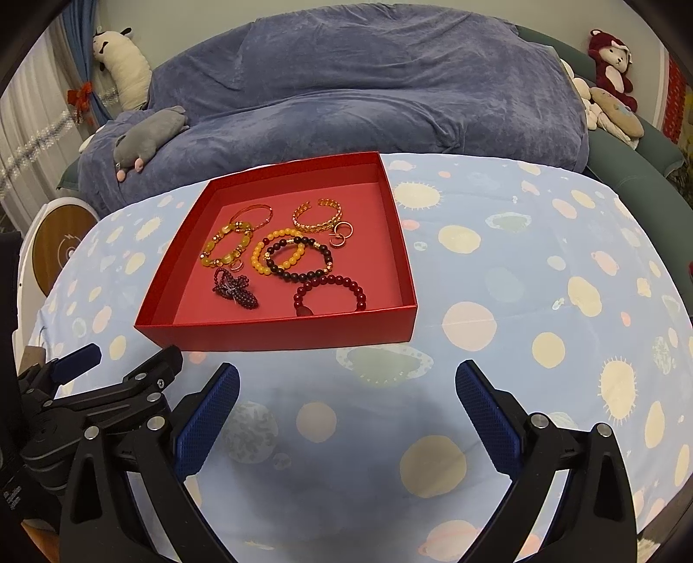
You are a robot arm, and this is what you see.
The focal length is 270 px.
Question: So is the shallow red box @ (282, 334) further from the camera than 5 inches, would you say?
Answer: Yes

Question: Out of the gold cuff @ (318, 214) and the dark purple beaded bow @ (233, 287), which one is the farther away?
Answer: gold cuff

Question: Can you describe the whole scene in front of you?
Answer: A shallow red box holding beaded bracelets and other jewellery sits on a table covered with a light blue, planet-patterned cloth. Behind the table is a green sofa draped with a greyish-blue cover, with plush toys at both ends. Dark gripper parts reach in from the bottom of the view.

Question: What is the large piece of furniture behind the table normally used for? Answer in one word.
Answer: Sitting

Question: What's the distance to the spot at pixel (431, 113) from the camera position? (Unit: inches) Digits only.
Answer: 28

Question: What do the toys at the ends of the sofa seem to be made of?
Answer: They seem to be made of soft plush fabric.

